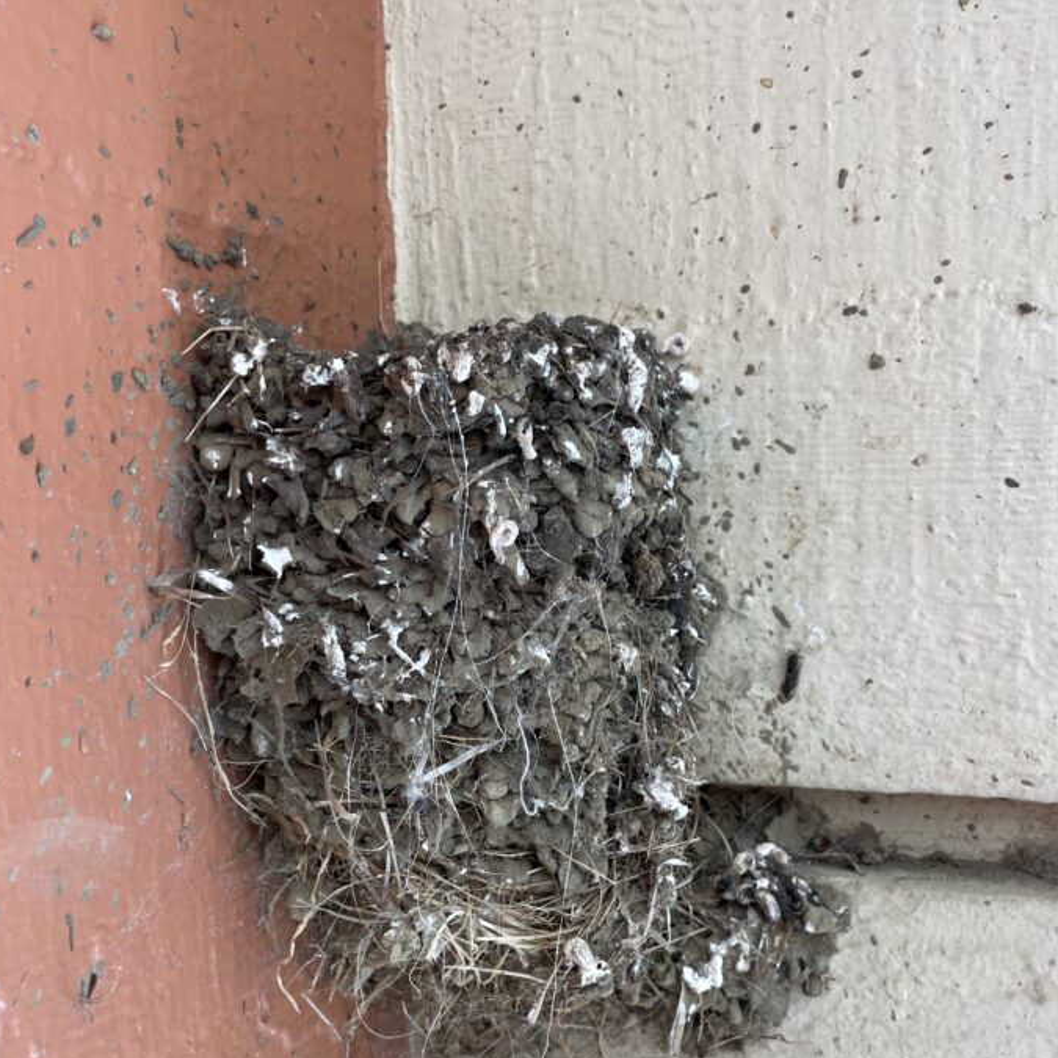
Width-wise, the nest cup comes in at 10.9 centimeters.
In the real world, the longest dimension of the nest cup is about 17.5 centimeters.
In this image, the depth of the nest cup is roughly 38.9 centimeters.
